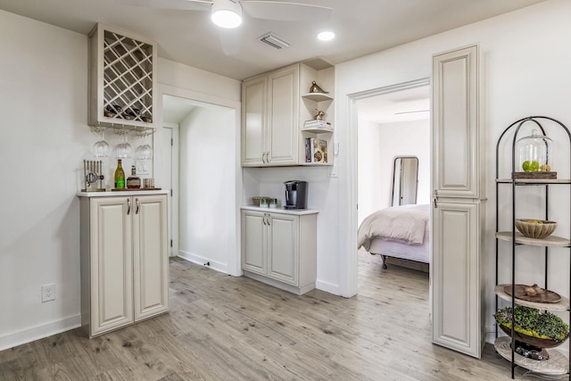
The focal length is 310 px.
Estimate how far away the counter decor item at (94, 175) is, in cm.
258.8
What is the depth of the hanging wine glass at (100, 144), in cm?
258.2
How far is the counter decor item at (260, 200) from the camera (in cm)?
391.2
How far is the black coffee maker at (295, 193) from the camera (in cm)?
349.2
